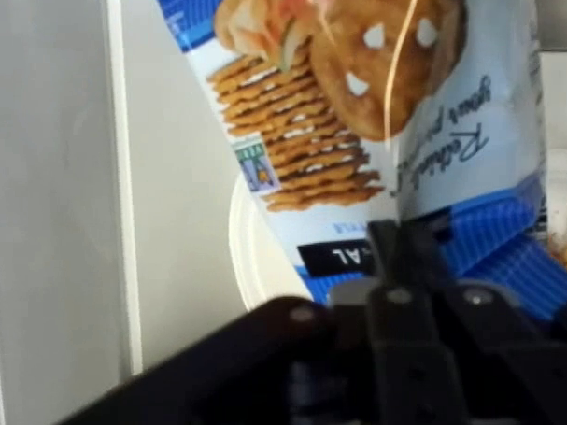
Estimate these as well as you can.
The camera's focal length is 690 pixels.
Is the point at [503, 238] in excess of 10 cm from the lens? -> yep
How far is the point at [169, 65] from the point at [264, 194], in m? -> 0.357 m
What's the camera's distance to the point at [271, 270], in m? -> 0.483 m
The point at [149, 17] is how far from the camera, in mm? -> 482 mm
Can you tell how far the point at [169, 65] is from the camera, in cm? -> 49.9 cm
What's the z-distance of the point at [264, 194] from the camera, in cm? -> 16.6 cm
